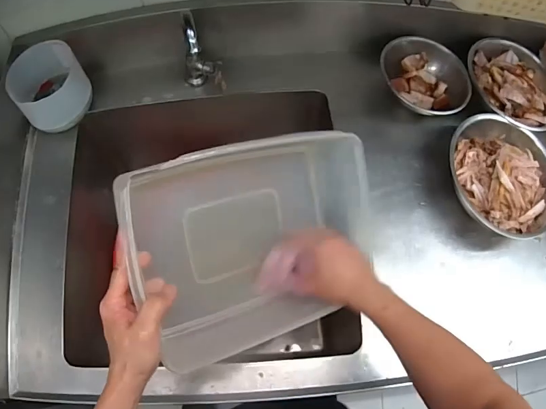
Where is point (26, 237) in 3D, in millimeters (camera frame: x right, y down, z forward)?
(-472, 53, 706)

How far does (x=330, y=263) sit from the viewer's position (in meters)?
0.563

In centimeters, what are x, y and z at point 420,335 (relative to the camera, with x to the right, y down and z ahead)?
(17.7, 15.1, 45.9)

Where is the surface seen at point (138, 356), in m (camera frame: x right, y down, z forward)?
(-0.137, 0.154, 0.392)

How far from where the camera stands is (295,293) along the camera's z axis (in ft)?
1.889

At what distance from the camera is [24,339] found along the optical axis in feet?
2.032

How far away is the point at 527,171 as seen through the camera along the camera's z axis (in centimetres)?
66.8

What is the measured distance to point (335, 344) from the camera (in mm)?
931

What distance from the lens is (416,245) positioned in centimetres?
71.8

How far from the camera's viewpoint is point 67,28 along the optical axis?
707 mm

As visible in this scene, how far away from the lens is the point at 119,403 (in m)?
0.388

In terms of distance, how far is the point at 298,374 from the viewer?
2.046 feet
